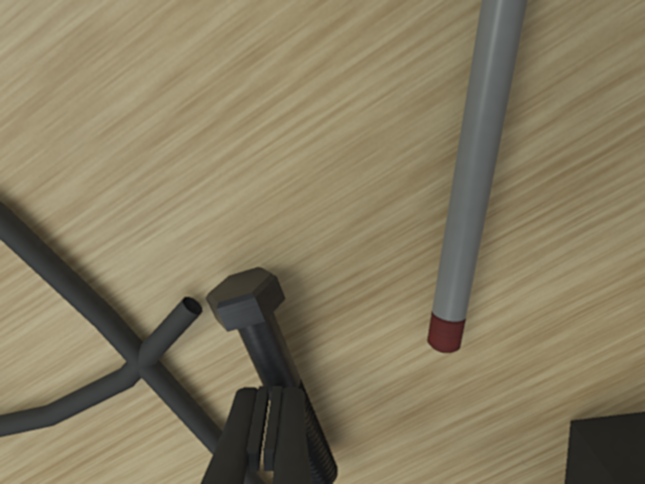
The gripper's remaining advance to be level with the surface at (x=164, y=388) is 1 centimeter.
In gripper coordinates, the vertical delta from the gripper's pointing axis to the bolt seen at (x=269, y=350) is 1 centimeter up.
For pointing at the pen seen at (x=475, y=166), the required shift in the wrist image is up.
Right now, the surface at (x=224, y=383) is 2 centimeters from the gripper tips.
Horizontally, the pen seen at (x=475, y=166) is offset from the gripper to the right.
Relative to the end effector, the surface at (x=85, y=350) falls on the left.
